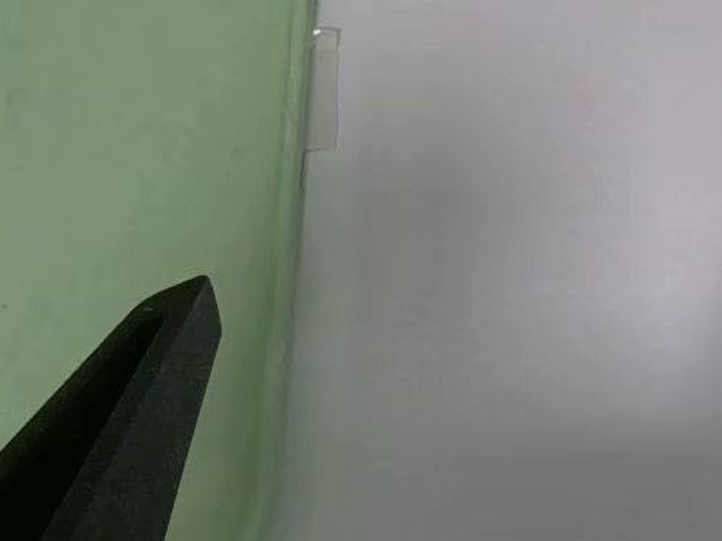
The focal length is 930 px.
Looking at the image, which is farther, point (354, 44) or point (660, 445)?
point (354, 44)

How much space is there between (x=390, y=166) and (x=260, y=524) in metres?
0.09

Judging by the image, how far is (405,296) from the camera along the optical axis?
0.20 m

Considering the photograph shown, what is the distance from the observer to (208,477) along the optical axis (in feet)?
0.67

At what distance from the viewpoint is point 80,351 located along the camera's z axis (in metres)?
0.22

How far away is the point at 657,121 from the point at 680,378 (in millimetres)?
58

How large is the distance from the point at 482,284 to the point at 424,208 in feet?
0.07

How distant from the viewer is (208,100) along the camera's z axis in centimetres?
23.0

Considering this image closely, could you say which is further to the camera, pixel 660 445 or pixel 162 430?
pixel 660 445

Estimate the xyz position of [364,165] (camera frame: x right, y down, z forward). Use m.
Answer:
(0.002, -0.024, 0.216)

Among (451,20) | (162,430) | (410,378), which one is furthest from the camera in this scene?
(451,20)

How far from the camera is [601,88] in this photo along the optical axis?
20.6 centimetres

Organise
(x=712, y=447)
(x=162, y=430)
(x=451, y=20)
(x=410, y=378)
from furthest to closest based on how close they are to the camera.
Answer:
(x=451, y=20) > (x=410, y=378) > (x=712, y=447) > (x=162, y=430)

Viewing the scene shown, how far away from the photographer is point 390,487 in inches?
7.66

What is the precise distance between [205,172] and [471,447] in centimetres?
9.0

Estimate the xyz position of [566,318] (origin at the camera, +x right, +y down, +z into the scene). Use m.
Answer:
(0.044, 0.010, 0.194)

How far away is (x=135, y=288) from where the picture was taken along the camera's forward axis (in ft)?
0.73

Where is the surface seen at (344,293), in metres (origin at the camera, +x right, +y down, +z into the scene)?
(-0.003, 0.005, 0.209)

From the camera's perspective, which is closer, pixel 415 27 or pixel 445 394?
pixel 445 394

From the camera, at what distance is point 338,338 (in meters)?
0.21

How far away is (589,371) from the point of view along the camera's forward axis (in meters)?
0.19

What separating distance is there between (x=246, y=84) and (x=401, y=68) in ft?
0.12
